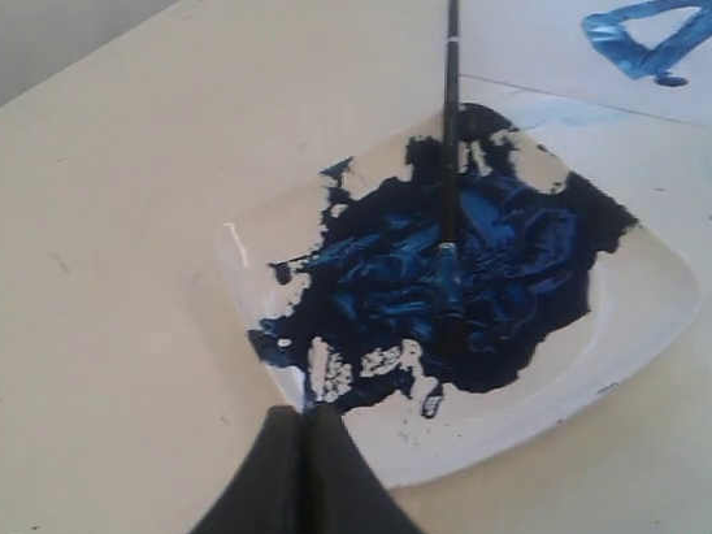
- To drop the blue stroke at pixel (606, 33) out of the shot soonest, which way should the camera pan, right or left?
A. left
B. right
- A
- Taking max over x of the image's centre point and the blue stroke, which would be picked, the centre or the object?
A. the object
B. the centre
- A
